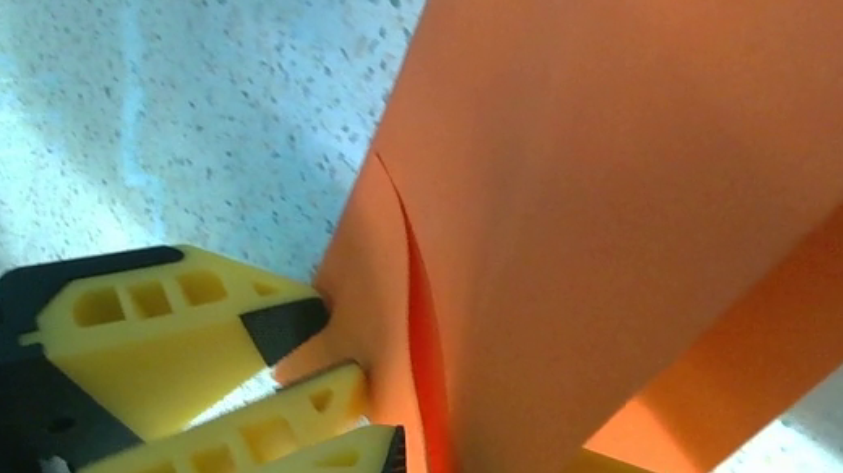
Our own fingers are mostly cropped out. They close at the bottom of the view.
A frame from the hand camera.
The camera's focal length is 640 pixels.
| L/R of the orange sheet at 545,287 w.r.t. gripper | right |
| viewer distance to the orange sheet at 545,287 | 8 centimetres |
